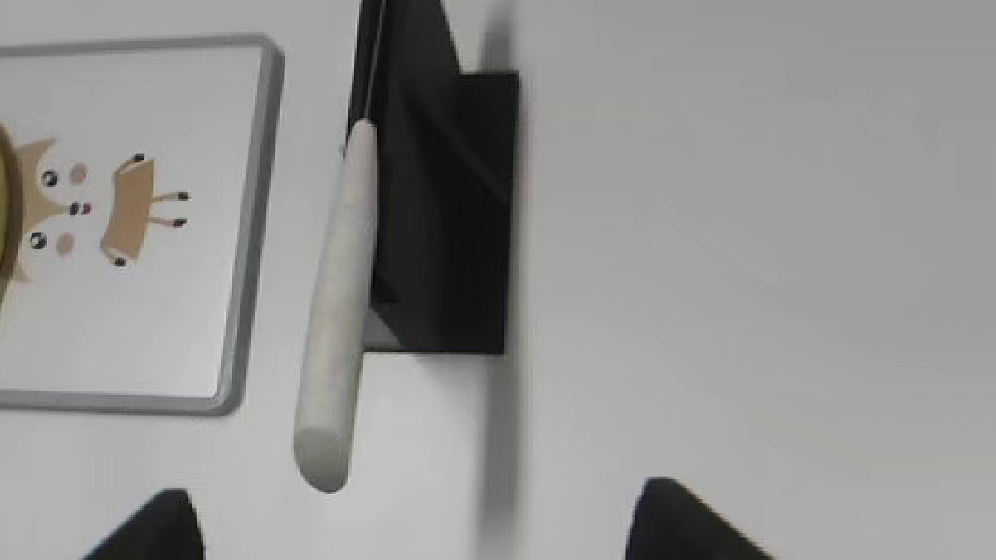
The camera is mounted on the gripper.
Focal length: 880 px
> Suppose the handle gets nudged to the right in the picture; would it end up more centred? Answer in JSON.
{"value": "yes"}
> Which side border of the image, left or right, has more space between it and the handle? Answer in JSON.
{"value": "right"}
